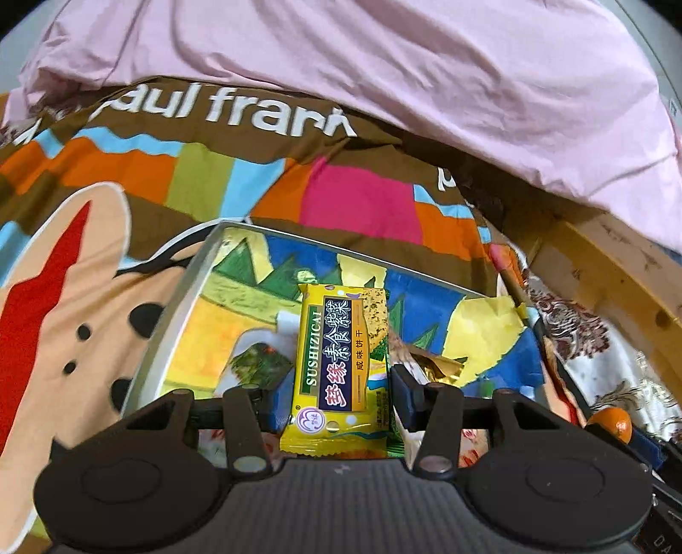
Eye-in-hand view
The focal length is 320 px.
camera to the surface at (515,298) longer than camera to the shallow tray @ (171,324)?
yes
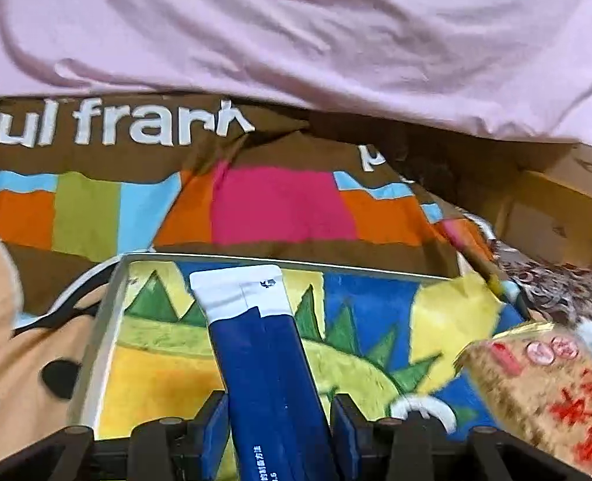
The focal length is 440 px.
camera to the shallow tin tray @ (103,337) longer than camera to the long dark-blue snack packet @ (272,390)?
yes
